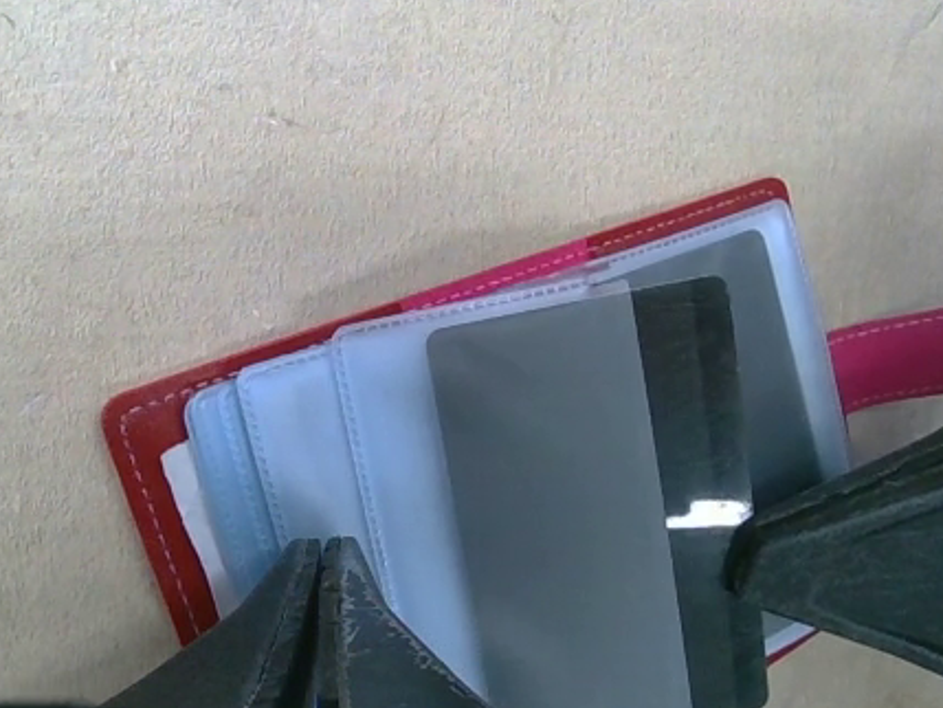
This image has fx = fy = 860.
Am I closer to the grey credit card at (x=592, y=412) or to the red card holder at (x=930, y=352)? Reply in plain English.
Of the red card holder at (x=930, y=352) and the grey credit card at (x=592, y=412), the fingertips are closer to the grey credit card.

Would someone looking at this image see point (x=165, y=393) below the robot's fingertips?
No.

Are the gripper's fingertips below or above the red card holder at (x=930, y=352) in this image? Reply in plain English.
In the image, the gripper's fingertips are below the red card holder at (x=930, y=352).

